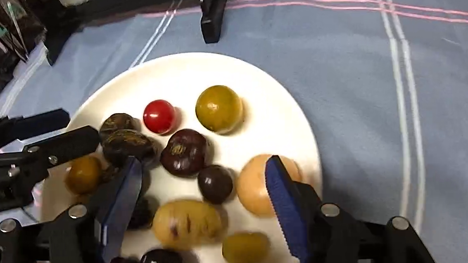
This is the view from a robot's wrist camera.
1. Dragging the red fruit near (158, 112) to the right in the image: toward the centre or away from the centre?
toward the centre
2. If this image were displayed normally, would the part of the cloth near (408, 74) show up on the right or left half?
right
